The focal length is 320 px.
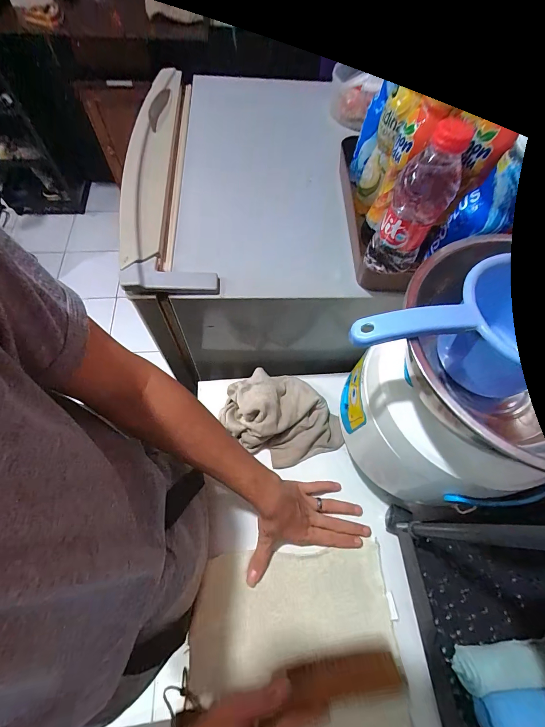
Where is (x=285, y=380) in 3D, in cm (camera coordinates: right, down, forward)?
(2.2, 2.9, 52.7)

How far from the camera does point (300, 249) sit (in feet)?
2.99

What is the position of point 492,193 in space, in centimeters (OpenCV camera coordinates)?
(22.4, -17.3, 32.9)

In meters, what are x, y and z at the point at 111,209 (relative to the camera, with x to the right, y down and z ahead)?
(-0.869, -0.832, 1.736)

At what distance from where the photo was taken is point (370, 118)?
1.397 ft

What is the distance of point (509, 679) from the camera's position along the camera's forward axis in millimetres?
355

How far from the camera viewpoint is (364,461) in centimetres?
46.9

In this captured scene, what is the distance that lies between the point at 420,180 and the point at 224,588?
1.747 ft

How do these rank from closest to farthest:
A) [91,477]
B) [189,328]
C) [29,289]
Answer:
[29,289]
[91,477]
[189,328]

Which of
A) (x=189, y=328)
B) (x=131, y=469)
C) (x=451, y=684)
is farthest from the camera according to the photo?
(x=189, y=328)

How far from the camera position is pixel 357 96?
1.832 feet

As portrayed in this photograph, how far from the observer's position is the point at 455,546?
1.413 ft

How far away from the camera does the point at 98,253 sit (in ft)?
5.65

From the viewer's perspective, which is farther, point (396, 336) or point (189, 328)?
point (189, 328)

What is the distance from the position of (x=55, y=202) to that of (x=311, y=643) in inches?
89.84

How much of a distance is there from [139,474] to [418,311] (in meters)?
0.29

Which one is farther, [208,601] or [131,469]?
[208,601]

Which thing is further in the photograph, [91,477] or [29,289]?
[91,477]

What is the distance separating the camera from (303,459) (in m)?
0.51

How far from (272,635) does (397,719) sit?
0.17 metres

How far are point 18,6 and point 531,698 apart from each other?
86.13 inches

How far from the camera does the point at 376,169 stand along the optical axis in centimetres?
42.1
